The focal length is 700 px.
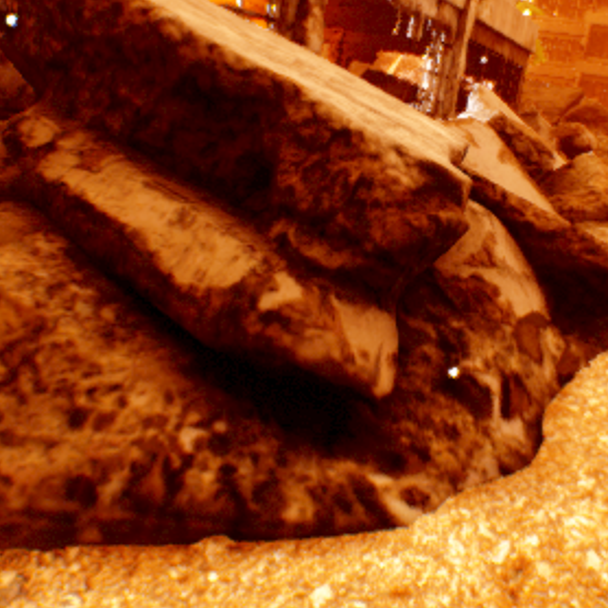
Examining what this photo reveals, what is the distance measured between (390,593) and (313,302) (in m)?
1.14

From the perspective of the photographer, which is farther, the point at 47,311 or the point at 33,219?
the point at 33,219

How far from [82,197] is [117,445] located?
133 centimetres

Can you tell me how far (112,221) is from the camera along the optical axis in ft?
11.8

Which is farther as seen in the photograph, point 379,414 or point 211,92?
point 211,92

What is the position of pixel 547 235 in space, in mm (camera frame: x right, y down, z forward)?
(1684, -475, 4633)

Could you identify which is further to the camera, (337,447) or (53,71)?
(53,71)

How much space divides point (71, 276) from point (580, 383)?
2.94 meters

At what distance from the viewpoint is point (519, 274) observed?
435 cm

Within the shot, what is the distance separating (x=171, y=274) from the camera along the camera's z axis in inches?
133

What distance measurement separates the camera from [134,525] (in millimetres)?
3057

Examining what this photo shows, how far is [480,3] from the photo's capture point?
11926mm

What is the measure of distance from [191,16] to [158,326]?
6.13ft

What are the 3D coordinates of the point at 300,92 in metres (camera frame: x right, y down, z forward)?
(-0.01, -1.08, 3.46)

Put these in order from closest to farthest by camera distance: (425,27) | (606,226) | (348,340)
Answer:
(348,340)
(606,226)
(425,27)

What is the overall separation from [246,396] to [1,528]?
1.00 meters

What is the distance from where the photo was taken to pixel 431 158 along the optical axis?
3357 mm

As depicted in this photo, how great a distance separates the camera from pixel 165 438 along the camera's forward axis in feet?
10.2

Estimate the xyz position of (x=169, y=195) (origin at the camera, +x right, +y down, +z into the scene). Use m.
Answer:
(-0.65, -0.56, 3.61)

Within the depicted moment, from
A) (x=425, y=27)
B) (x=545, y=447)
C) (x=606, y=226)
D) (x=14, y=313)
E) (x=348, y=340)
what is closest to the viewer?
(x=348, y=340)

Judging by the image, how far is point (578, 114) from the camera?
66.8 feet

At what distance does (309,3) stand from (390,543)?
6347mm

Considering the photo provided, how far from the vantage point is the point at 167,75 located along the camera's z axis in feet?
12.6
